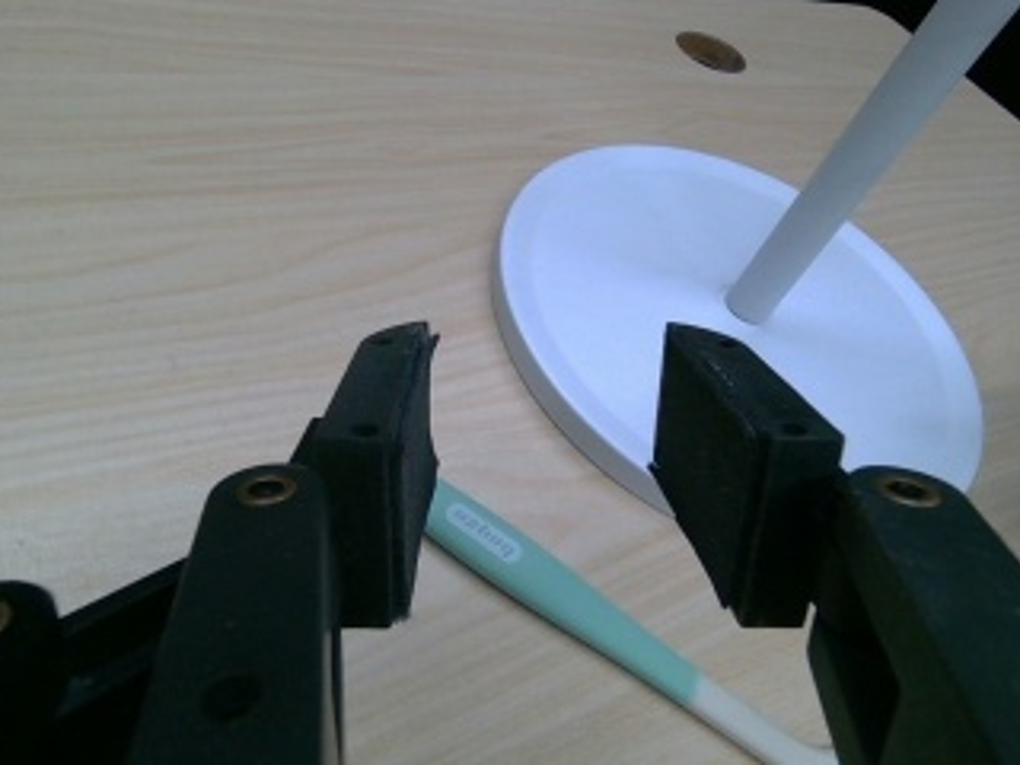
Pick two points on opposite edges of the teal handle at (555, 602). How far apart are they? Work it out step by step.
True size ≈ 1.4 cm
Edges: (545, 617), (574, 576)
Size in pixels = sqrt((574 - 545)^2 + (617 - 576)^2) = 50 px
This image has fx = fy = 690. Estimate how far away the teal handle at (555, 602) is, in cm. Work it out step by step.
Depth = focal length * true size / size in pixels = 690 * 1.4 / 50 = 19.3 cm
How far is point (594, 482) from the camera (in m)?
0.23
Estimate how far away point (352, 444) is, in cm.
7.7
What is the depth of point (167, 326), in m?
0.22
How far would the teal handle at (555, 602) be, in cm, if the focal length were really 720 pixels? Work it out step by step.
Depth = focal length * true size / size in pixels = 720 * 1.4 / 50 = 20.2 cm
